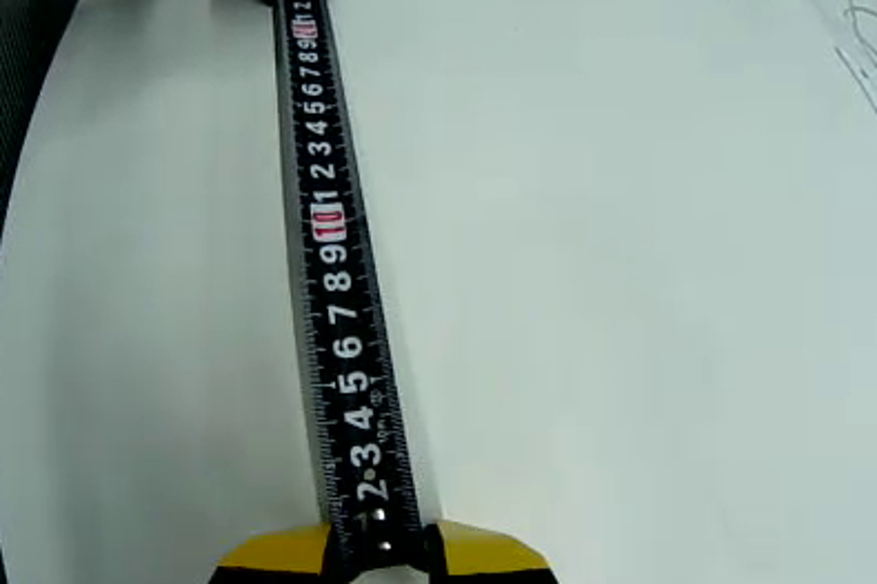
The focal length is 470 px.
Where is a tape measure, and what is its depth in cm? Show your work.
Location: (349, 385)
Edges: (295, 290), (373, 276)
Apparent size = sqrt((373 - 295)**2 + (290 - 276)**2) = 79 px
Actual size ~ 2.3 cm
Distance = focal length * actual size / apparent size = 470 * 2.3 / 79 = 13.7 cm
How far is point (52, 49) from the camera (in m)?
0.22
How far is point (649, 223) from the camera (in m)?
0.15
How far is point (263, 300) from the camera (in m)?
0.15
